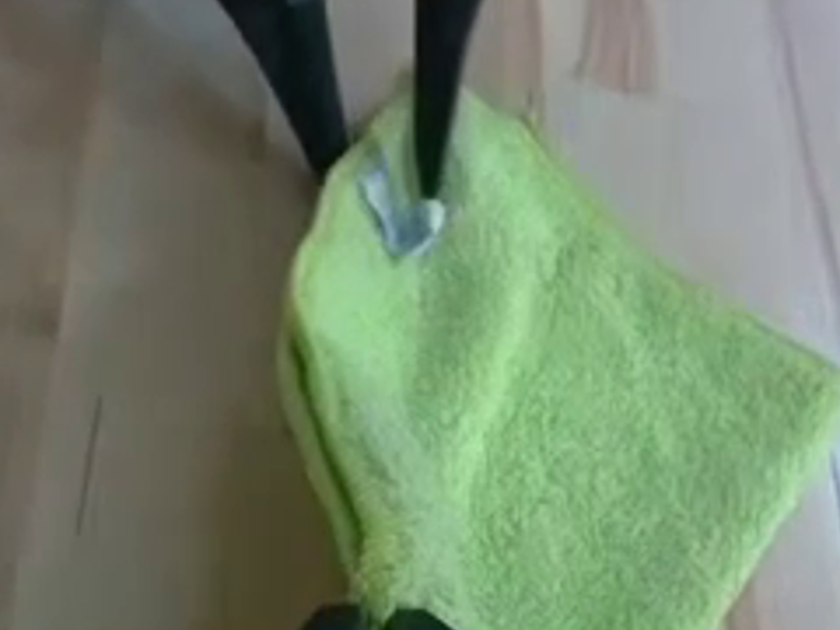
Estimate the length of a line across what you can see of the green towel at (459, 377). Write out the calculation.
Real size ≈ 14.3 cm
Opposite edges: (294, 273), (754, 562)
Size in the image = √((754 − 294)² + (562 − 273)²) = 543 px
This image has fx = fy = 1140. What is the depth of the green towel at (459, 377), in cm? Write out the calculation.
Distance from the camera = focal length × real size ÷ size in the image = 1140 × 14.3 ÷ 543 = 30.0 cm
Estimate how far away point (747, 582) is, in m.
0.300
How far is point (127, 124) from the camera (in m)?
0.294
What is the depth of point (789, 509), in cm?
31.3
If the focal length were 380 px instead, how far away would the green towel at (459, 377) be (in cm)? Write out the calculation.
Distance from the camera = focal length × real size ÷ size in the image = 380 × 14.3 ÷ 543 = 10.0 cm
